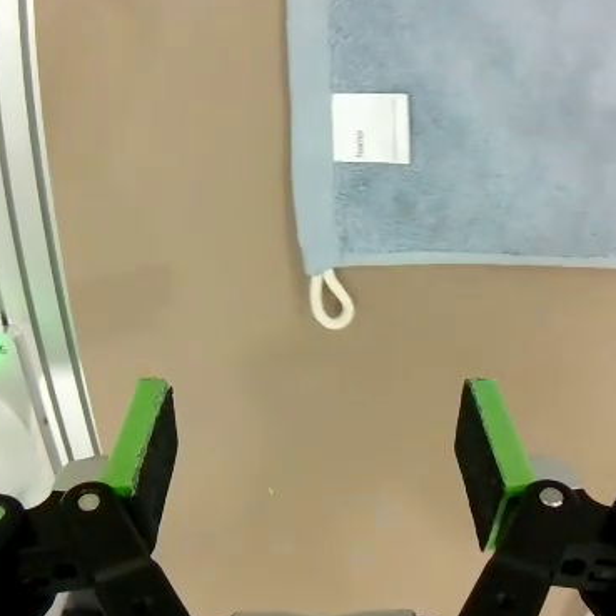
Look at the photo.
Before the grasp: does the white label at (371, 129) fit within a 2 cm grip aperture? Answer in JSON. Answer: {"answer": false}
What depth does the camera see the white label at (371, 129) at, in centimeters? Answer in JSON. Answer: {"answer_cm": 26.4}
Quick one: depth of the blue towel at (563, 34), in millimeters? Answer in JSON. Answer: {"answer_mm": 242}
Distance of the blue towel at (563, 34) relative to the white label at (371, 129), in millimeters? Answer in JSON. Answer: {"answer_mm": 99}
